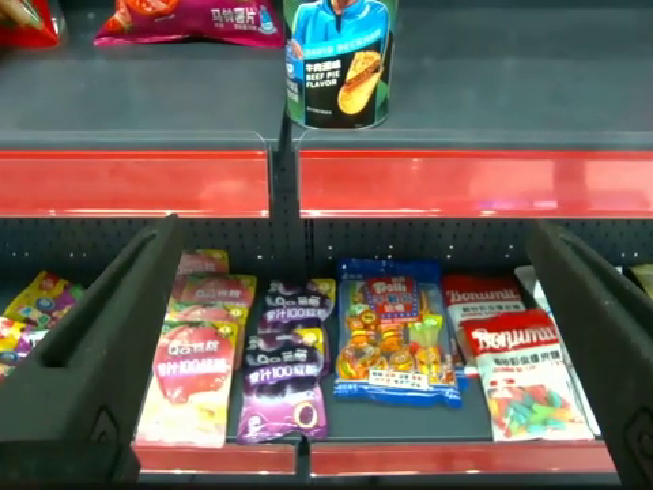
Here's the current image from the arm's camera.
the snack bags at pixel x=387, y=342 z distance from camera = 0.601 m
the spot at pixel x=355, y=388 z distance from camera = 0.557 m
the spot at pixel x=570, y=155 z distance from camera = 0.249 m
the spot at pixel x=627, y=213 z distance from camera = 0.259 m
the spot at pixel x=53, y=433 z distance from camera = 0.062 m
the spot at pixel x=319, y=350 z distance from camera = 0.613 m
